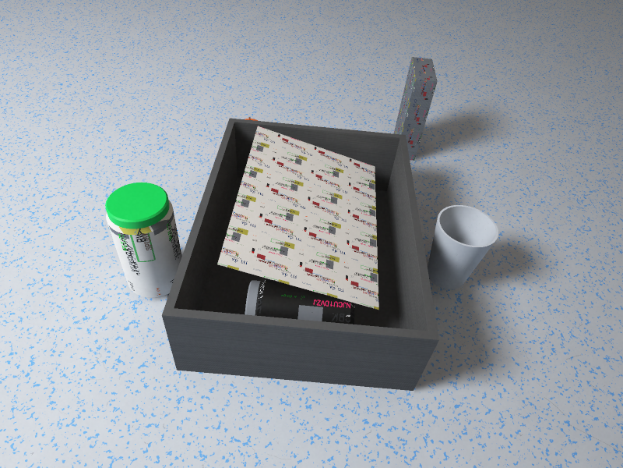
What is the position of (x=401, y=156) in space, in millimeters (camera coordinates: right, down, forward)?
(146, -126, 741)

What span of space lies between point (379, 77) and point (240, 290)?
0.76m

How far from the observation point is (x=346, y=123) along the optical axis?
1011 millimetres

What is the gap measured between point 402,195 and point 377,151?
0.12m

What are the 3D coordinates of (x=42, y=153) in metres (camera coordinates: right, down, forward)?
(-0.506, -0.152, 0.857)

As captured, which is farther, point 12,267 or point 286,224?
point 12,267

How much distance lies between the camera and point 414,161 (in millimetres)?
930

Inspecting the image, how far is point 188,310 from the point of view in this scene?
495mm

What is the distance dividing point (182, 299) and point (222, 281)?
5.67 inches

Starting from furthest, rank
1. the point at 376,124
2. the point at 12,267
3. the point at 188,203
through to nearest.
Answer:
the point at 376,124
the point at 188,203
the point at 12,267

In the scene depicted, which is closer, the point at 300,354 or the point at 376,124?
the point at 300,354

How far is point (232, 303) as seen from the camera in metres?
0.65

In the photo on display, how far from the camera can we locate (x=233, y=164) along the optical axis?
2.590 feet

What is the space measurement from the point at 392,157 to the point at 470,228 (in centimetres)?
19.3

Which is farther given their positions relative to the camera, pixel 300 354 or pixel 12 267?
pixel 12 267

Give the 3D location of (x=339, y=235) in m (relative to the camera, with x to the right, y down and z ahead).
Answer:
(0.039, 0.003, 0.642)

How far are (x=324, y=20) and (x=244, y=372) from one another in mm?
1205

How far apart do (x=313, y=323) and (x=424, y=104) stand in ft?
1.72

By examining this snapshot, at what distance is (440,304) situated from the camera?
2.222 feet

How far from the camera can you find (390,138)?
76.9 centimetres

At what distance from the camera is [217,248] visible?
71.7 cm

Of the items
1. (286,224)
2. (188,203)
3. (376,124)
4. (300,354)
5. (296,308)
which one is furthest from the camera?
(376,124)

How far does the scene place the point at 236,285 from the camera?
66.9 centimetres
